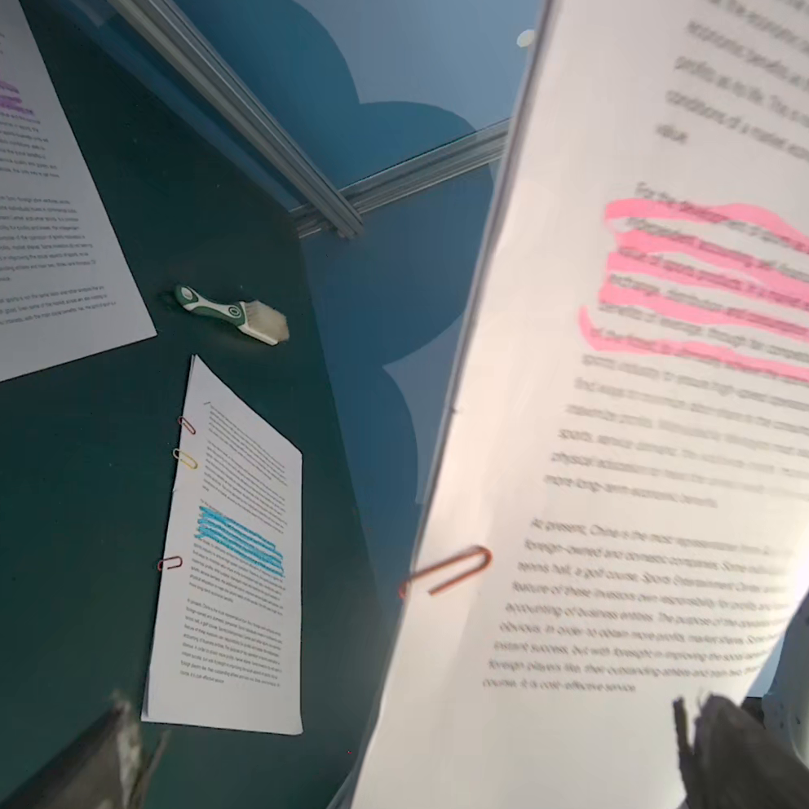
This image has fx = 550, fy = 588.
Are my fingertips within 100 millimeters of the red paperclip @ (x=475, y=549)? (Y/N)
Y.

